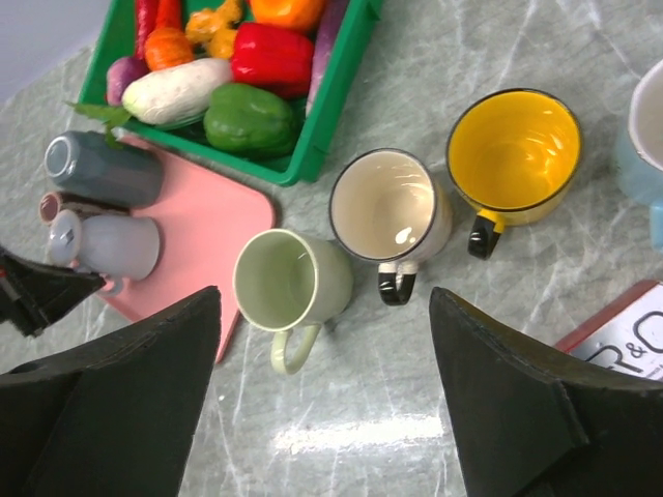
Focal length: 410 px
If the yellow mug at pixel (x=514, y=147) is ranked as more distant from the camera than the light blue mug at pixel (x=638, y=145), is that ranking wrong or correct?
Correct.
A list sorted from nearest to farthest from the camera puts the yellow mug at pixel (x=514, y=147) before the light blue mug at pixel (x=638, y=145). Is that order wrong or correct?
Wrong.
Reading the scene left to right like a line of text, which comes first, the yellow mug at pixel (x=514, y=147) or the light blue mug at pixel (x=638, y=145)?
The yellow mug.
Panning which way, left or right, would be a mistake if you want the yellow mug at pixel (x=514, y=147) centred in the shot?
Left.
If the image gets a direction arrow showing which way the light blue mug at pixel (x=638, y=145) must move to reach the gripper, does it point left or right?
Left.
